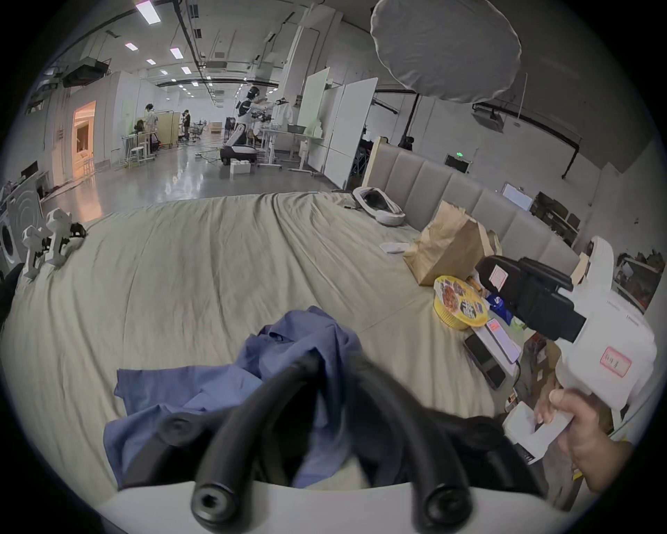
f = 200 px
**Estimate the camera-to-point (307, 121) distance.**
Somewhere near 10.3 ft.

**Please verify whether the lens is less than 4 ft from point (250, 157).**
No

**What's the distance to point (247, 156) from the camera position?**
9.6 ft or so.

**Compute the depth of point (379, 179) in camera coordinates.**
Depth: 3.5 ft.

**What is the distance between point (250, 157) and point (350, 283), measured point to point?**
Looks like 11.7 ft.

